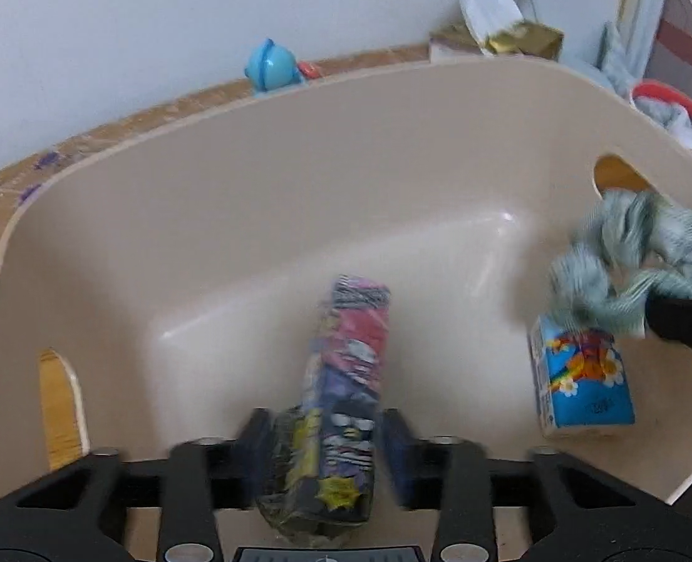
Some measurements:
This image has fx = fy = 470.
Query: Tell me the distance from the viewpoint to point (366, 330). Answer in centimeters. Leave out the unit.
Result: 17.6
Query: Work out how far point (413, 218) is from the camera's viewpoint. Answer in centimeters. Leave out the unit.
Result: 28.5
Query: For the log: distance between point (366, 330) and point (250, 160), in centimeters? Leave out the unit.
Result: 9.7
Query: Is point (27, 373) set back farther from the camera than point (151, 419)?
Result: Nope
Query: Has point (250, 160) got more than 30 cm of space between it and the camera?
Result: Nope
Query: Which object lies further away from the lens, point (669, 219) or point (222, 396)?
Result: point (222, 396)
